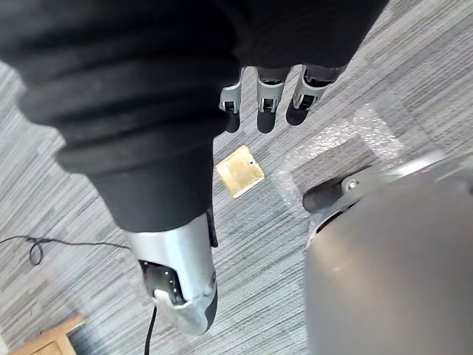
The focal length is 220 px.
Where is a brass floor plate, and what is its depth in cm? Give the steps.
Pixel: (240, 173)
Edges: (229, 155), (250, 188)
Span in the image = sqrt((250 - 229)^2 + (188 - 155)^2) = 39 px
Physical span ≈ 10.9 cm
Depth = focal length * physical span / span in the image = 220 * 10.9 / 39 = 61.5 cm
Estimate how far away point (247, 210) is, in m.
0.610
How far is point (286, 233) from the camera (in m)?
0.577
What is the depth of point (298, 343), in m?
0.570
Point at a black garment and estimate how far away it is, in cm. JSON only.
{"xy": [127, 75], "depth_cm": 4.3}
